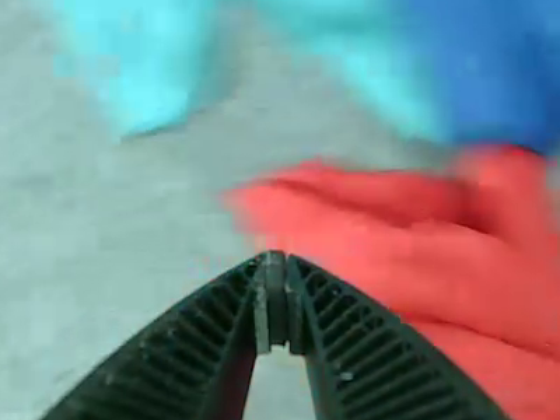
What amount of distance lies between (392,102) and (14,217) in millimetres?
134

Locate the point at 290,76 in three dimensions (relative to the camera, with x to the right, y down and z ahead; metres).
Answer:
(0.004, -0.046, 0.214)

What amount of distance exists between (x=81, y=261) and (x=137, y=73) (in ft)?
0.220

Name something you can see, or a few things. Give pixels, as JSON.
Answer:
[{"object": "red shirt", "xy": [503, 293]}]

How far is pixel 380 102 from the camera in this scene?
21.4 centimetres

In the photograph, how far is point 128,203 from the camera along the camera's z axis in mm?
220

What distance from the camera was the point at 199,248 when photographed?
0.733 ft

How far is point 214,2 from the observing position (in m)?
0.211

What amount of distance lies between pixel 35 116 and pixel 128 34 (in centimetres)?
4.2

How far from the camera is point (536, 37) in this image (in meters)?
0.197

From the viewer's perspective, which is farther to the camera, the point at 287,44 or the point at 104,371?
the point at 287,44

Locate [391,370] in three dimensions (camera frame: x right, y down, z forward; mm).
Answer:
(16, 23, 94)

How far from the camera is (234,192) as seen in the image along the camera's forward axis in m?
0.221

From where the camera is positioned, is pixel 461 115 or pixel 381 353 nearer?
pixel 381 353

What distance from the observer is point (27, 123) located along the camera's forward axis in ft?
0.714

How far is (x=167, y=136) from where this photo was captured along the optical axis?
0.217 m

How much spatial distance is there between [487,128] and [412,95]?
2.7cm
